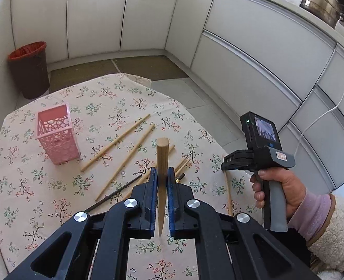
Between the pink perforated holder seen at x=56, y=134 and the point at x=121, y=47, the one lying at greater depth is the point at x=121, y=47.
In camera coordinates, the floral tablecloth seen at x=33, y=192 has a depth of 9.0 in.
When the point at x=200, y=103 and the point at x=99, y=203 are compared by distance to the camera, the closer is the point at x=99, y=203.
The camera sees the point at x=107, y=251 at a depth of 1.7 in.
A straight line from the floral tablecloth seen at x=33, y=192 to the pink perforated holder seen at x=56, y=134 would be 5.8 in long.
Relative to the camera, the point at x=92, y=77 sits at a depth of 35.7 in.
The distance between the lens and the point at x=207, y=219 is 2.7 in.
